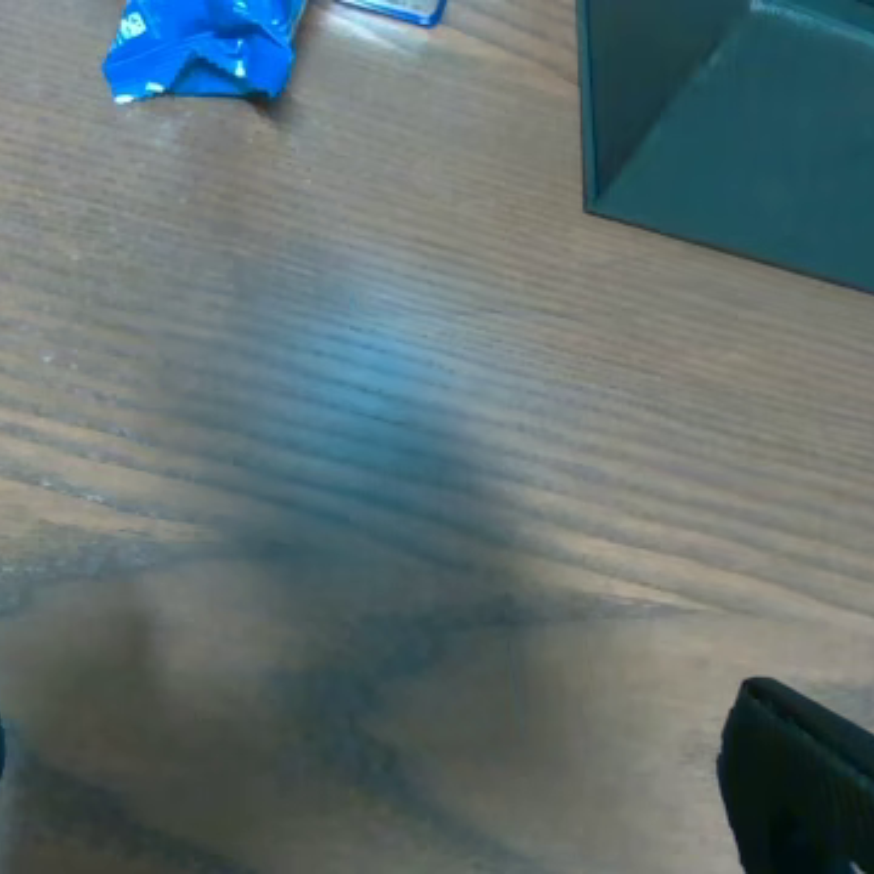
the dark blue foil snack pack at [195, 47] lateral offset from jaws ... 4.6 centimetres to the left
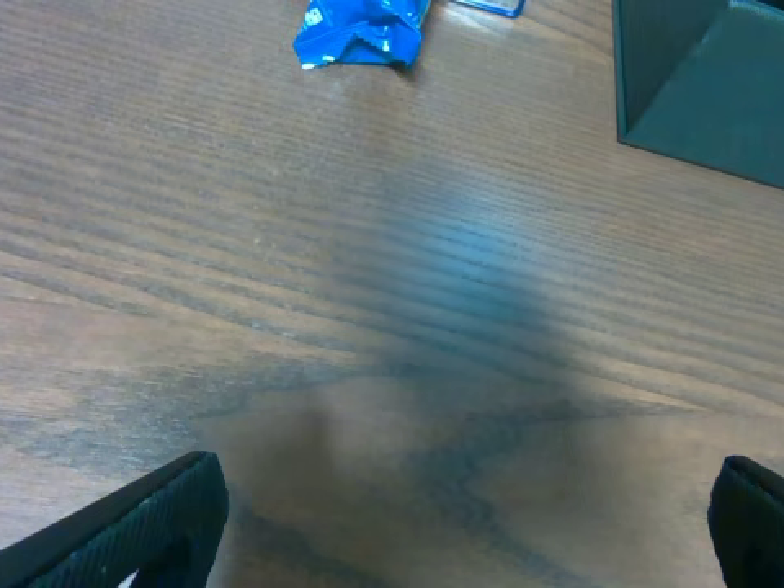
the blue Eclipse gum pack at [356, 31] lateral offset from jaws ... 4.6 centimetres to the left
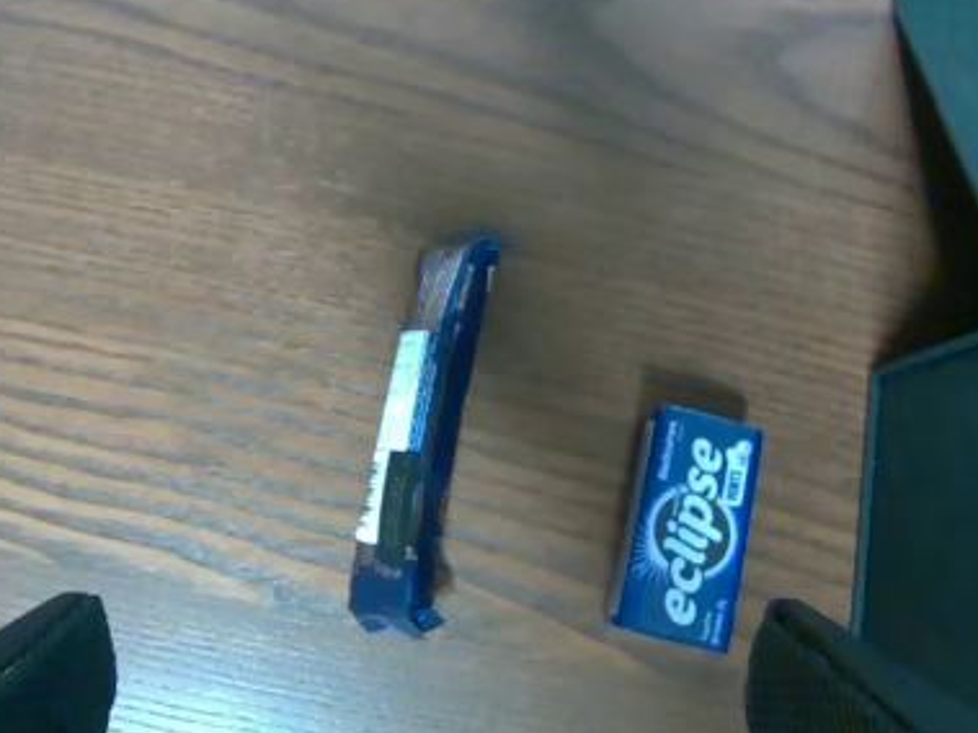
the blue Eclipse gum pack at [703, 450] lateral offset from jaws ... 9.6 centimetres to the right
